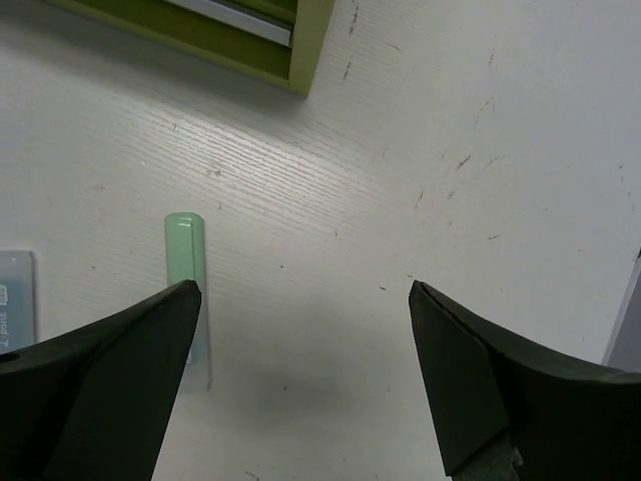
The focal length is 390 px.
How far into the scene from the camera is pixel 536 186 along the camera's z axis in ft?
0.968

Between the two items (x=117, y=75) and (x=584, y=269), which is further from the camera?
(x=584, y=269)

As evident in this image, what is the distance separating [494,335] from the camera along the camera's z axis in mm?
93

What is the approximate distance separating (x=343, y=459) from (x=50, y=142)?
0.964 ft

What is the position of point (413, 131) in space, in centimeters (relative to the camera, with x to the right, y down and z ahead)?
(6.6, -8.2, 28.1)

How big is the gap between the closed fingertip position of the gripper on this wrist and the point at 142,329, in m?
0.062

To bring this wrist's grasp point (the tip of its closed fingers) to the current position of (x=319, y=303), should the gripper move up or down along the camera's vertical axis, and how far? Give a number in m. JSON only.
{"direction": "down", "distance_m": 0.023}

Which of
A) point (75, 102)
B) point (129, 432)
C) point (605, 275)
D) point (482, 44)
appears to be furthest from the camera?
point (605, 275)

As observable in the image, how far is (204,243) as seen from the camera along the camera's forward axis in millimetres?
264

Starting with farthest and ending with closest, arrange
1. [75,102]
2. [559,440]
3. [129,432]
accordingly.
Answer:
[75,102] → [129,432] → [559,440]

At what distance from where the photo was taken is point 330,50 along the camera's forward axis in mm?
270

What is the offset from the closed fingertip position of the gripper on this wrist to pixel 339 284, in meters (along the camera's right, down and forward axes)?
(0.019, 0.010, 0.128)

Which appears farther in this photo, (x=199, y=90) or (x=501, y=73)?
(x=501, y=73)

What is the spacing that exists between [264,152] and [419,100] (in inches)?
4.60

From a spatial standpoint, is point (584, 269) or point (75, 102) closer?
point (75, 102)

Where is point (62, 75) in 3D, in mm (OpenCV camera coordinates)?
(-166, -110, 249)

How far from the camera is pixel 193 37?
0.788 ft

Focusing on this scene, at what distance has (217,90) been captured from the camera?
0.262 metres

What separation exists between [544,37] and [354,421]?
318mm

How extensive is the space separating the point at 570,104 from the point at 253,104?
0.238 m

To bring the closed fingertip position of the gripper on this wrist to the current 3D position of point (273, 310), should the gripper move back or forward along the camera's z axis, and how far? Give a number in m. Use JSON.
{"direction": "forward", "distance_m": 0.123}

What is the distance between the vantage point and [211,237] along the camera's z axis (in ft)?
0.869

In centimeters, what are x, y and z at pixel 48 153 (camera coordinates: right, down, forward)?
(-17.5, -6.0, 25.0)

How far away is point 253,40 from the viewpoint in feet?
0.789

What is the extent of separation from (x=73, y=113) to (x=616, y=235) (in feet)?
1.326

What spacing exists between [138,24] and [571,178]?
321 mm

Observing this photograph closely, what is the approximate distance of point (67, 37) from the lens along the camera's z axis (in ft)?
0.815
